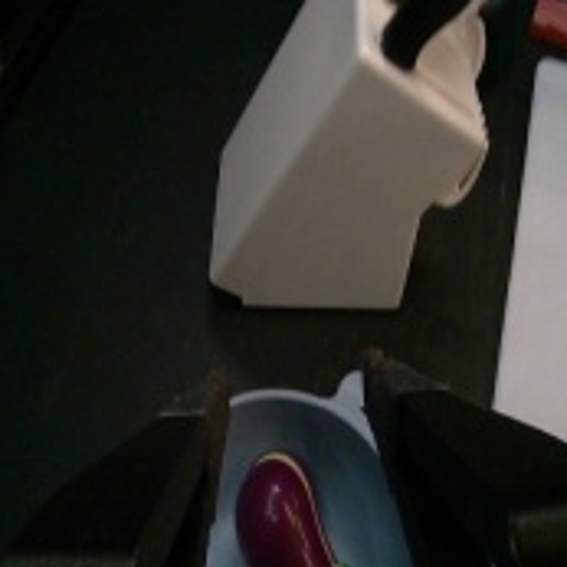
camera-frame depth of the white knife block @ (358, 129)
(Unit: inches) 9.1 inches
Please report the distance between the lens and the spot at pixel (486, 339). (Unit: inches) 12.9 inches
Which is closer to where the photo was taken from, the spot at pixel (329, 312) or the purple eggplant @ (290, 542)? the purple eggplant @ (290, 542)
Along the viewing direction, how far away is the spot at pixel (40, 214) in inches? 15.1 inches
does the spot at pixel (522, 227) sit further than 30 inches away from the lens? no
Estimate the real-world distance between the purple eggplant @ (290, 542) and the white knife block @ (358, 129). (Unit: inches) 5.9 inches
